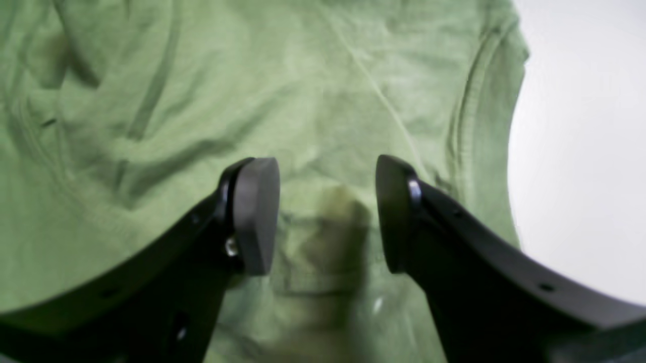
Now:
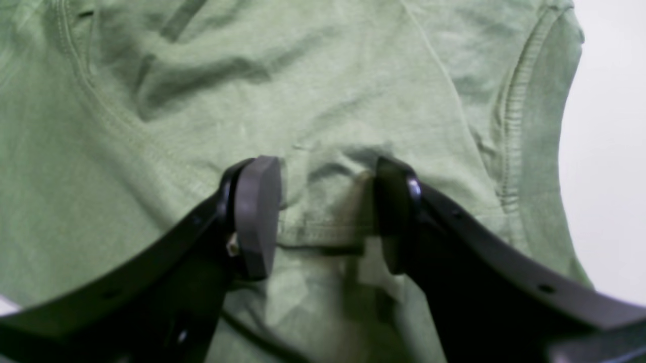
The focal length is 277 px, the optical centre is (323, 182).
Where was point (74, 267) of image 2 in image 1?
out of view
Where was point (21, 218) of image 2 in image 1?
out of view
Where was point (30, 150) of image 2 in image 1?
out of view
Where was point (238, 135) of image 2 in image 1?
out of view
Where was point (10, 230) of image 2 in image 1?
out of view
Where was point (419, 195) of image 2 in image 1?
on the gripper
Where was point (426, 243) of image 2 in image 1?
on the gripper
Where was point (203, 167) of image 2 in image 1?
out of view
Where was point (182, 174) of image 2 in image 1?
out of view
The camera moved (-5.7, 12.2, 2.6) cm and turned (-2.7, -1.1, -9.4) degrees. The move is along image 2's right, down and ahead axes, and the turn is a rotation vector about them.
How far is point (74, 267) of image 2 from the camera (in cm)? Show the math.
Same point in image 1: out of view, so can't triangulate
Depth by eye ≈ 11.1 cm
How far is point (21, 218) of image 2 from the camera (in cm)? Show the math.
Same point in image 1: out of view, so can't triangulate
Depth by eye ≈ 11.3 cm
